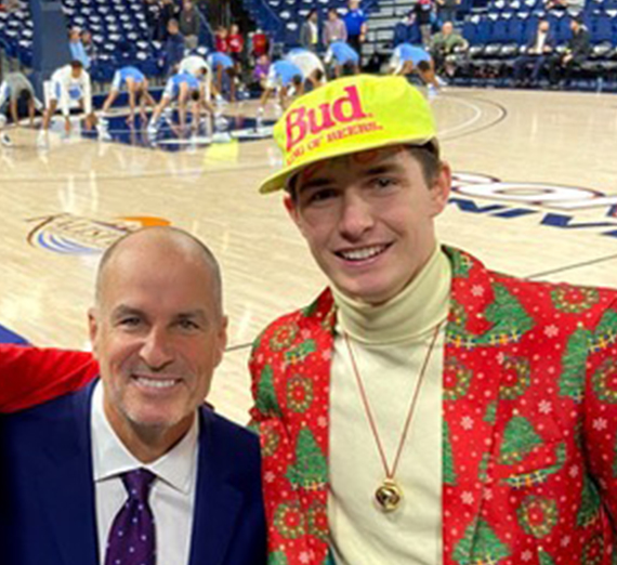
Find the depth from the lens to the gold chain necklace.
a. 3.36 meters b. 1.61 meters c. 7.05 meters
b. 1.61 meters
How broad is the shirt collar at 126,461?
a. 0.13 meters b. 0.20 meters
a. 0.13 meters
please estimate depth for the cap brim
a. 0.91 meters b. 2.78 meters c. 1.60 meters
c. 1.60 meters
